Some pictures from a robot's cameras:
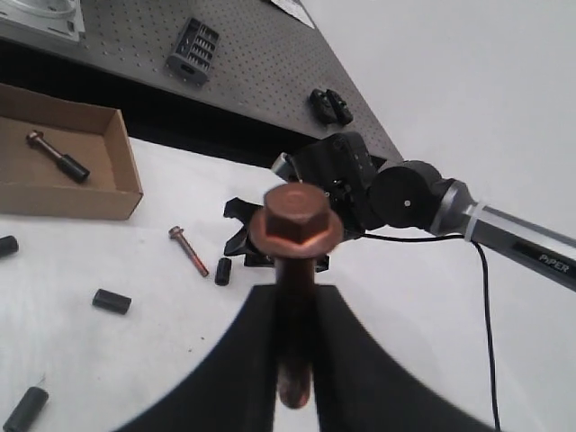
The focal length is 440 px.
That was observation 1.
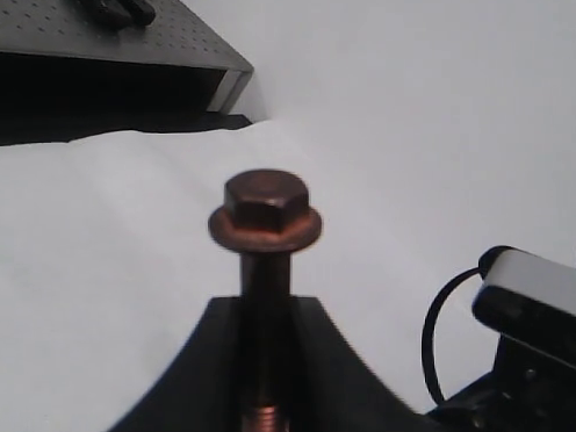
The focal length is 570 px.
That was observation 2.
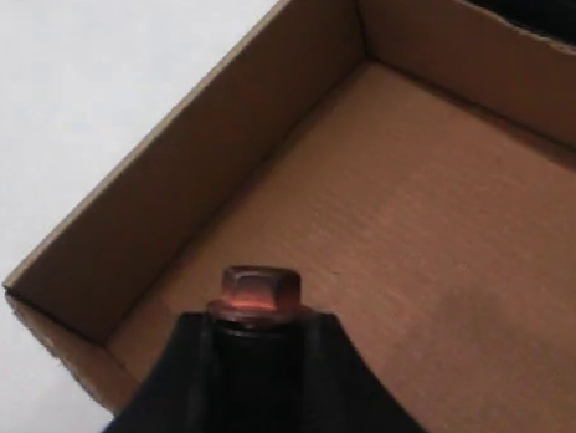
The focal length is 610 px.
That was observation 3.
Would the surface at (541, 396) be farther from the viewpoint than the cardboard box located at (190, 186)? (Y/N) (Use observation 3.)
N

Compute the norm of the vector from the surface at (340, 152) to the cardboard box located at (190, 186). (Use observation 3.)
The real-world distance between the surface at (340, 152) and the cardboard box located at (190, 186) is approximately 0.056m.

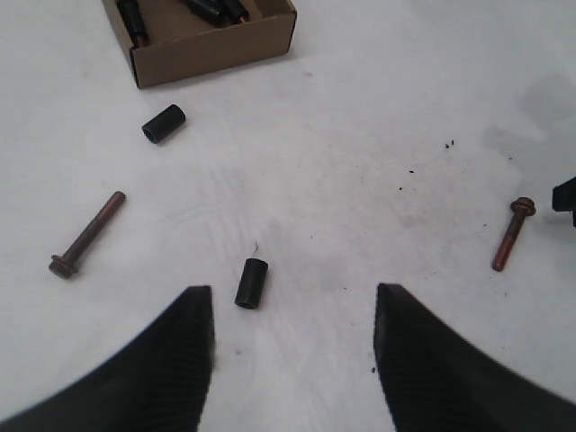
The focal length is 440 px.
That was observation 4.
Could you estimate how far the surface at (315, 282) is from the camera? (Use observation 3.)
The picture puts the surface at (315, 282) at a depth of 0.194m.

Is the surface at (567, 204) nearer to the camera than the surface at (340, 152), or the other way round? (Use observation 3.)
Of the surface at (340, 152) and the surface at (567, 204), the shallower in depth is the surface at (567, 204).

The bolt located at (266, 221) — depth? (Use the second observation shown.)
In camera coordinates, the bolt located at (266, 221) has a depth of 0.097m.

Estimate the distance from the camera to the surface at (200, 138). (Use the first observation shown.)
The estimated depth of the surface at (200, 138) from the camera is 0.757m.

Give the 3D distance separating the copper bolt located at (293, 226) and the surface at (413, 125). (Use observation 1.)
The distance separating the copper bolt located at (293, 226) and the surface at (413, 125) is roughly 1.015m.

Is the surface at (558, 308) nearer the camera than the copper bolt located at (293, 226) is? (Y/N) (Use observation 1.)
N

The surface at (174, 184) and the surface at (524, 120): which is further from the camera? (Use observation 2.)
Measured from the camera, the farther of the surface at (174, 184) and the surface at (524, 120) is the surface at (524, 120).

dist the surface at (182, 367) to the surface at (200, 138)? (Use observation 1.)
The actual distance between the surface at (182, 367) and the surface at (200, 138) is close to 0.409m.

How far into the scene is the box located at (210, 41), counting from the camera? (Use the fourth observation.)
The camera sees the box located at (210, 41) at a depth of 0.376m.

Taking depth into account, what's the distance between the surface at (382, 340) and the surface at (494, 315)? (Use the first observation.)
Taking depth into account, the surface at (382, 340) and the surface at (494, 315) are 0.314m apart.

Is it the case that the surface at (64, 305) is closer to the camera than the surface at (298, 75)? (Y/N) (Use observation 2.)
Y

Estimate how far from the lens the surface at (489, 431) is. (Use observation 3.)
Relative to the camera, the surface at (489, 431) sits at a depth of 0.167m.

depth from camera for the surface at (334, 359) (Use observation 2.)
Relative to the camera, the surface at (334, 359) sits at a depth of 0.091m.

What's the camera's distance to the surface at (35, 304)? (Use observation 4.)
The surface at (35, 304) sits 0.302m from the camera.

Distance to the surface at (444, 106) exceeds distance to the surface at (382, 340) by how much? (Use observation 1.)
The surface at (444, 106) is farther from the camera than the surface at (382, 340) by 0.323m.

